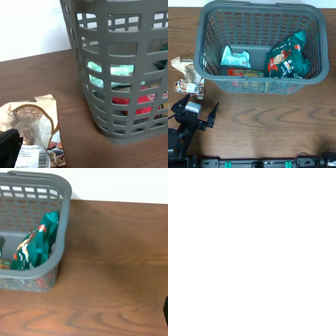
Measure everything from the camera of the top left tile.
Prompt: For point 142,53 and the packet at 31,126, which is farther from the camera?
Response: The packet at 31,126 is the more distant one.

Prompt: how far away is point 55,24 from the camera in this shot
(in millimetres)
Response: Depth: 554 millimetres.

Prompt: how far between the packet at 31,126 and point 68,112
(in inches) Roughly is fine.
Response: Estimated: 3 inches.

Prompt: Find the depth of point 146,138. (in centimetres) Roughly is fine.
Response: About 27 centimetres from the camera.

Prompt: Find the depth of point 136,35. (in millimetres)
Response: Roughly 128 millimetres from the viewpoint.

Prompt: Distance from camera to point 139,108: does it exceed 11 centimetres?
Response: Yes

